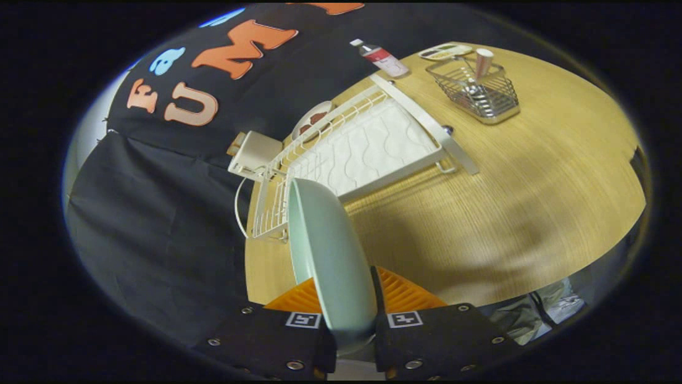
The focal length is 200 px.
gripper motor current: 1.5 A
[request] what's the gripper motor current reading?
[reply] 1.5 A
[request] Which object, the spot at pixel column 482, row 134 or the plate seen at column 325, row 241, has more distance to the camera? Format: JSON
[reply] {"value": "spot at pixel column 482, row 134"}
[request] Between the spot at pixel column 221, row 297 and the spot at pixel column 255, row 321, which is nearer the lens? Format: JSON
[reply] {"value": "spot at pixel column 255, row 321"}
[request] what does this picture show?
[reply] A fisheye view of a gripper with a pale green dish in front of a white dish rack on a wooden table.
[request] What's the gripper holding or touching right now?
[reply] It's holding a pale green dish.
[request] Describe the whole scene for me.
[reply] A gripper with orange ribbed fingers is over a light wood table, with a pale green dish between its fingers. A white dish rack stands on the table, with a bottle with a pink label and a small wire basket further back. Black cloth hangs behind, with orange and blue letters on it.
